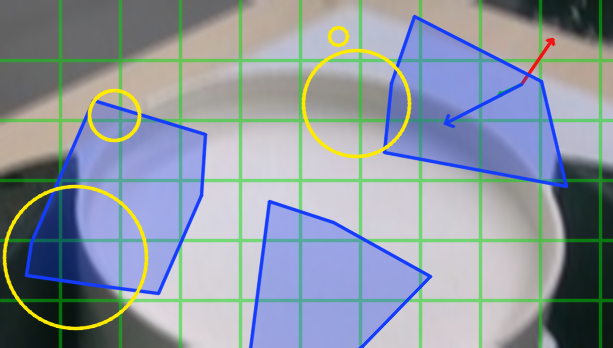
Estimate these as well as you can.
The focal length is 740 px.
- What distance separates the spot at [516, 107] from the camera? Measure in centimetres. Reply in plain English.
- 45.4 centimetres or so.
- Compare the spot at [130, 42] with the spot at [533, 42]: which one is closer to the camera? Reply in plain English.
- The spot at [533, 42] is nearer the lens.
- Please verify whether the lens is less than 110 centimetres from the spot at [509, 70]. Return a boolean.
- True
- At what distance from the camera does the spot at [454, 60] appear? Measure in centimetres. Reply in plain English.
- It's about 49.8 centimetres away.
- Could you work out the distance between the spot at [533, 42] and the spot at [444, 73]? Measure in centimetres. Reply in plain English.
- Approximately 11.5 centimetres.
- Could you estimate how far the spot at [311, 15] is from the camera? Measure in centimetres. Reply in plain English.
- That's 57.0 centimetres.
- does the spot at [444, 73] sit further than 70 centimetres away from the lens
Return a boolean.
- False
